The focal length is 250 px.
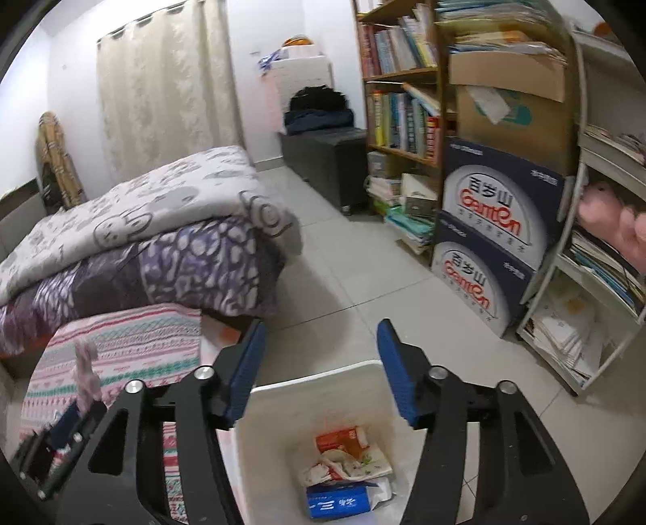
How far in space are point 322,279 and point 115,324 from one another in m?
0.672

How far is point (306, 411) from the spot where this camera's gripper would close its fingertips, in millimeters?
280

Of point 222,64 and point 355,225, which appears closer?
point 355,225

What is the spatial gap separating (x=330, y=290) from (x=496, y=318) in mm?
536

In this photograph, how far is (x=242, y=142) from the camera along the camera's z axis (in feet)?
7.055

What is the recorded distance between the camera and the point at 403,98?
2.473ft

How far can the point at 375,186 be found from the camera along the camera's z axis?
3.544ft

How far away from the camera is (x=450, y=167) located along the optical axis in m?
0.615

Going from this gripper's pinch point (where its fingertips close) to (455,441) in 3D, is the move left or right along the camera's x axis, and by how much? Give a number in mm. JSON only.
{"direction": "right", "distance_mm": 33}

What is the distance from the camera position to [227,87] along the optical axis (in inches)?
70.16

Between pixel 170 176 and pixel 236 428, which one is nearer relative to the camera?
pixel 236 428

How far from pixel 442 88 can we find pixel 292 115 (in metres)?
1.308

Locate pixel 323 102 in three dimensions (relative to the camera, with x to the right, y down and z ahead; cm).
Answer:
(-0.2, -117.7, 154.3)

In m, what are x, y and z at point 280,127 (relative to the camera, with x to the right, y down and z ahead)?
(-0.354, -1.120, 1.815)

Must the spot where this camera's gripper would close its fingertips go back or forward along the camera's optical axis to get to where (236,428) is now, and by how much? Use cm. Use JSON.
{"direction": "forward", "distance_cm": 10.9}

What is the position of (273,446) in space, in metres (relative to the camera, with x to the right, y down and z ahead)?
(-0.085, 0.309, 0.334)

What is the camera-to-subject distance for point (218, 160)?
104.1 cm

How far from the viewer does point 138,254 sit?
45.8cm

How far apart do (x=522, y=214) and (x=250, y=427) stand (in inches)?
26.34

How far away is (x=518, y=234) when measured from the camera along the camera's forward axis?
45.9 cm

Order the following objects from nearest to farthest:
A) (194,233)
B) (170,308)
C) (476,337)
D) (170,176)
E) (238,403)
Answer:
(238,403), (170,308), (194,233), (476,337), (170,176)

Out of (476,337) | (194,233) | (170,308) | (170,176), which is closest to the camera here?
(170,308)

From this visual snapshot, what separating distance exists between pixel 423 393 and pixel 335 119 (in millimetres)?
1813

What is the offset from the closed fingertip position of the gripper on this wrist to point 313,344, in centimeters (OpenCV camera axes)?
(-3.0, 18.4, 53.1)

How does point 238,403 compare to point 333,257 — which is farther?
point 333,257

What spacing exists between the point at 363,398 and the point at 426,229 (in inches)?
25.11

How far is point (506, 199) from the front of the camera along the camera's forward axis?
0.464m
